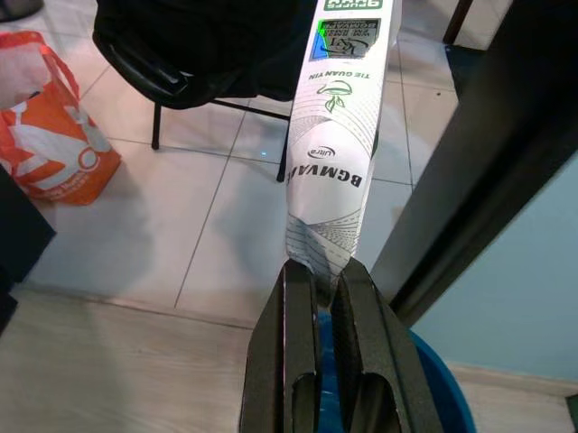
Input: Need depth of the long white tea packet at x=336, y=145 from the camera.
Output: 0.094 meters
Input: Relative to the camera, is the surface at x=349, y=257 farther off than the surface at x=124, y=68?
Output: no
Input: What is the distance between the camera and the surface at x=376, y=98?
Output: 0.104 meters
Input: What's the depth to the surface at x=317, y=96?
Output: 0.105 meters
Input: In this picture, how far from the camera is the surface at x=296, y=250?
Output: 0.094 meters
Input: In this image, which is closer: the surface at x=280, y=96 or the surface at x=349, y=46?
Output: the surface at x=349, y=46
